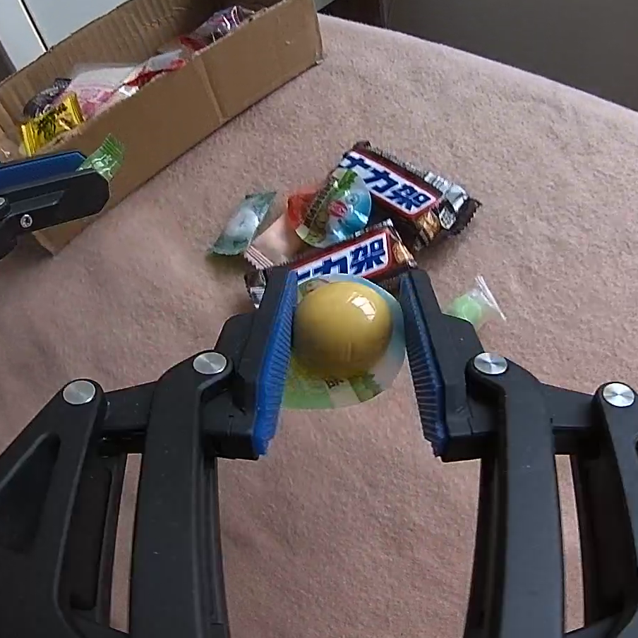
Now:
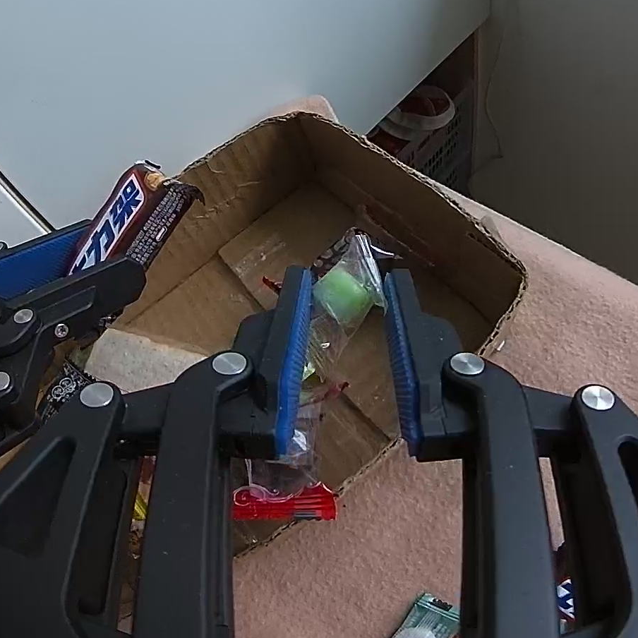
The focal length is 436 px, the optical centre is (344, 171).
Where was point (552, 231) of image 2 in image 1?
hidden
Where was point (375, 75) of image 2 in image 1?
out of view
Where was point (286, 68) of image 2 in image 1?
out of view
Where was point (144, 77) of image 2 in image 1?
out of view
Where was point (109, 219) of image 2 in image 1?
moved
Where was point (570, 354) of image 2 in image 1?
[365, 62]
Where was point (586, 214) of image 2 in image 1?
hidden
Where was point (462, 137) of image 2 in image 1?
hidden
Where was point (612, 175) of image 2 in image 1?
hidden
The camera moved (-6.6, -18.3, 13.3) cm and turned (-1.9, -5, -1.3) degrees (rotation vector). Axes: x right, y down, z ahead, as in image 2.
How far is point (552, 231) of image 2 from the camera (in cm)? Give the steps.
Same point in image 1: hidden, so can't triangulate
Depth by eye ≈ 83.3 cm
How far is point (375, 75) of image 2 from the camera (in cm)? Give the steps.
Same point in image 1: out of view, so can't triangulate
Depth by eye ≈ 47.4 cm
